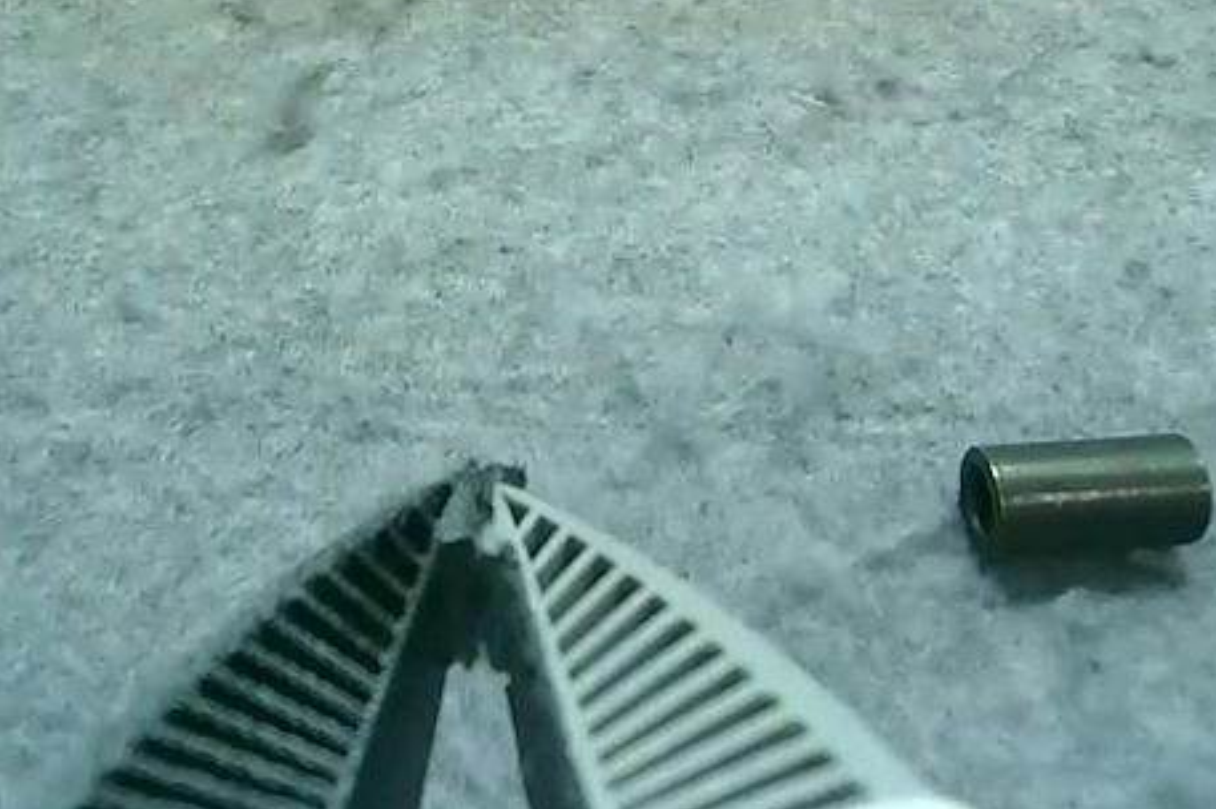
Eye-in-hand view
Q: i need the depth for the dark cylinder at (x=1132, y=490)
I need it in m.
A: 0.192 metres
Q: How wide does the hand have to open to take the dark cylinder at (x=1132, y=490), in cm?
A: 1.7 centimetres
